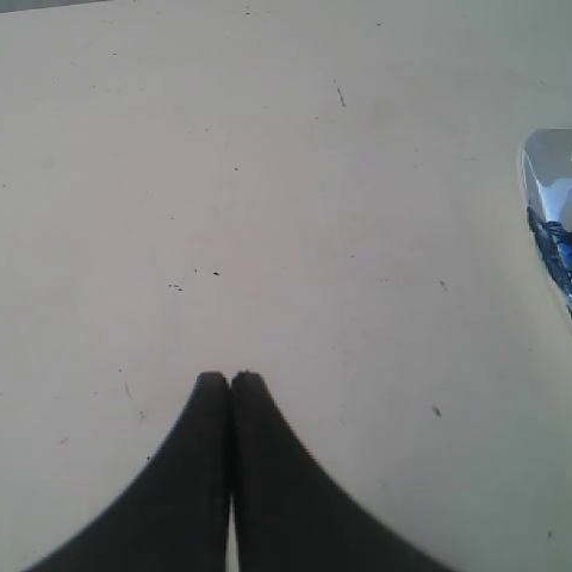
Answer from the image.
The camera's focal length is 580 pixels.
<question>on the wrist cam picture how far up or down is the dish near (x=557, y=161) from where the fingers aim
Use inches. Just the number. Positive means down.</question>
<answer>-0.2</answer>
<question>Could you tell me how far to the left or right the dish near (x=557, y=161) is from the fingers in inches? Just the number. Count left as positive.</question>
<answer>-7.5</answer>
